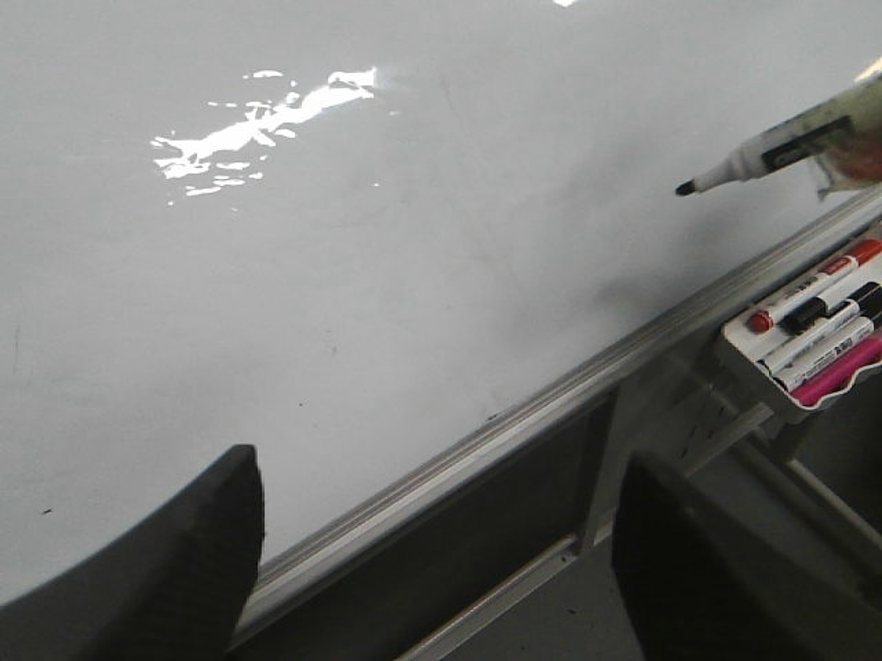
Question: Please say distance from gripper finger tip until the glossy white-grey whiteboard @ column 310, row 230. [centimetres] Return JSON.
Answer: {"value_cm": 17}

